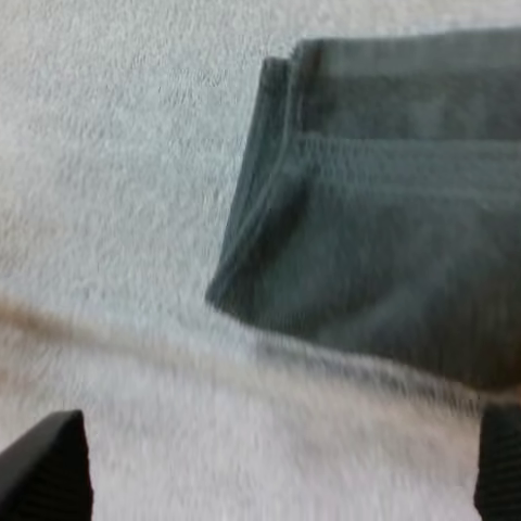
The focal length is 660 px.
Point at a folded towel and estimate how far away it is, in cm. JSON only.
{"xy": [410, 207], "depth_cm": 32.5}
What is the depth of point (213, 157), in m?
0.378
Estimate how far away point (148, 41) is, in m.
0.405
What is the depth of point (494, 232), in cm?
30.7
